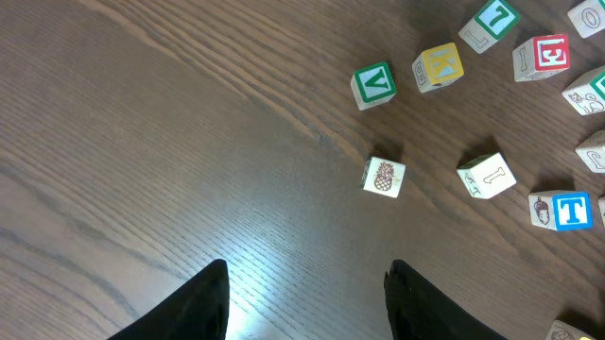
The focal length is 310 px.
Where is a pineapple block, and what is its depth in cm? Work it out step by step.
Pixel: (383, 174)
Opposite edges: (363, 171), (401, 182)
Apparent size = sqrt((401 - 363)^2 + (182 - 171)^2) = 40 px
Actual size ≈ 3.3 cm
Distance from the camera = focal length * actual size / apparent size = 310 * 3.3 / 40 = 25.6 cm
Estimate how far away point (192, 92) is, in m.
0.30
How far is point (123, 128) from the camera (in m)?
0.31
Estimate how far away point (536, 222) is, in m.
0.28
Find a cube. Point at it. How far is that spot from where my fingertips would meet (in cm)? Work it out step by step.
Where the fingertips would meet: pixel (301, 279), depth ≈ 9.5 cm
Cube: pixel (486, 175), depth ≈ 26.0 cm
Forward = object depth - fingertip depth = 26.0 - 9.5 = 16.5 cm
Right of the fingertips ≈ 15.6 cm
Down from the fingertips ≈ -3.0 cm
Total distance = sqrt(forward^2 + right^2 + down^2) = sqrt(16.5^2 + 15.6^2 + (-3.0)^2) = 22.9 cm
